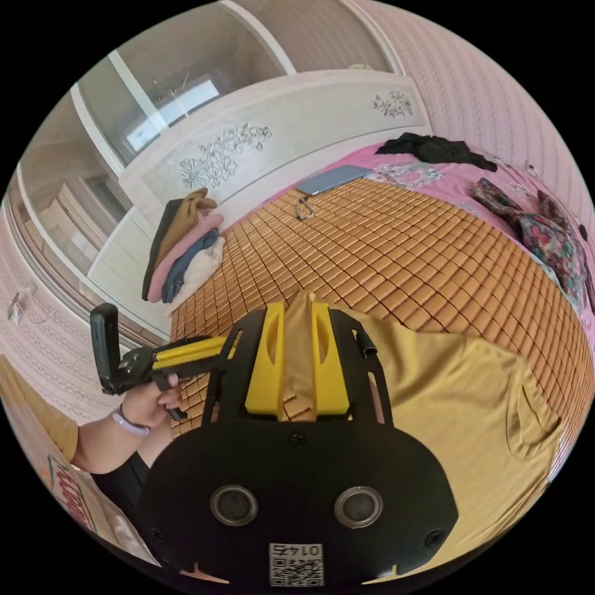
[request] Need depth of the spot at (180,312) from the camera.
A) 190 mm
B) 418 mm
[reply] B) 418 mm
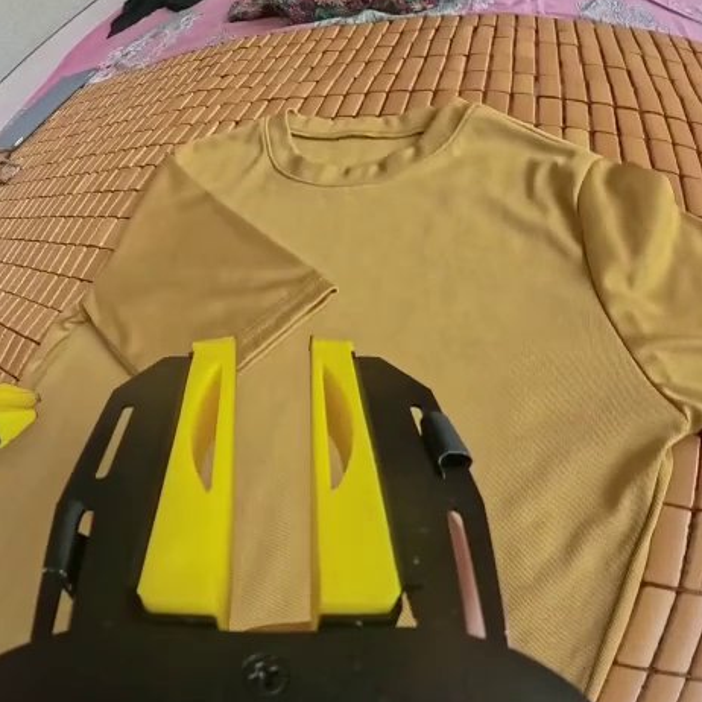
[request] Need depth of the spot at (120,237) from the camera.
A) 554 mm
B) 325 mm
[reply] B) 325 mm
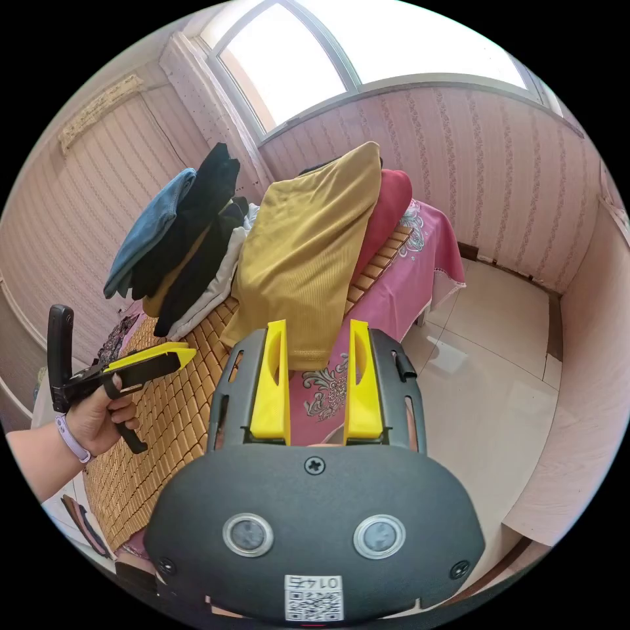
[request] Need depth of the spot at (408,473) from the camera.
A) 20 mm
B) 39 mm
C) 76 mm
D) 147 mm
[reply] B) 39 mm
